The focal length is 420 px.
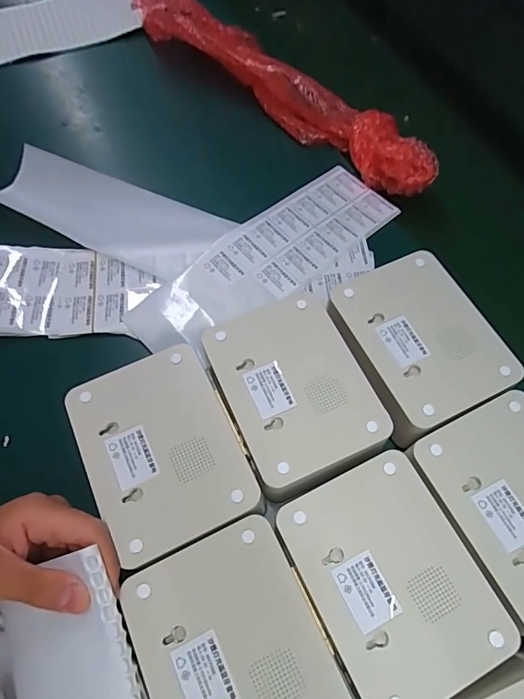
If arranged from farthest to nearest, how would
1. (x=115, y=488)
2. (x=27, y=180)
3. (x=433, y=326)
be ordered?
(x=27, y=180) > (x=433, y=326) > (x=115, y=488)

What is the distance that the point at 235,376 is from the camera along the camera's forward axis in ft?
1.062

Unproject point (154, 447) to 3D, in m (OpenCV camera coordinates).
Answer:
(-0.076, 0.071, 0.299)

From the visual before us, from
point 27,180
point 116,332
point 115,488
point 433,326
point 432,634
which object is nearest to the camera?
point 432,634

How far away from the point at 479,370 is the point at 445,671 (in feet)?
0.666

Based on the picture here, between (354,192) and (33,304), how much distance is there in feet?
1.130

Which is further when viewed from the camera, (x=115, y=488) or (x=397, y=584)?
(x=115, y=488)

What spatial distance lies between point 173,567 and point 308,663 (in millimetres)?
100

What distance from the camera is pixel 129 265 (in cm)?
43.3

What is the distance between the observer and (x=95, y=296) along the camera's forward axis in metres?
0.418

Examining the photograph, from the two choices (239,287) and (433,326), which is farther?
(239,287)

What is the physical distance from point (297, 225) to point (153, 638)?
1.237ft

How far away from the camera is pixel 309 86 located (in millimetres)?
493

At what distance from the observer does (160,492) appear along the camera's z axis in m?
0.284

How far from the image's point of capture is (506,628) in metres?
0.232

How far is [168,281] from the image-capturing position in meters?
0.422

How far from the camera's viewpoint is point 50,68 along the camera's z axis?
584 mm

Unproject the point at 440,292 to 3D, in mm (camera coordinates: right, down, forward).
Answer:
(149, -46, 351)

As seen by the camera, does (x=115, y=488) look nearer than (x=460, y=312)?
Yes

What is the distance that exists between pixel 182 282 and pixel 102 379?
13.2cm

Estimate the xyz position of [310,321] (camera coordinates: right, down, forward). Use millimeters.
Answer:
(40, -21, 346)

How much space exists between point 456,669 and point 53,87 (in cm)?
72.0

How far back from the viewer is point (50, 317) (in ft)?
1.344
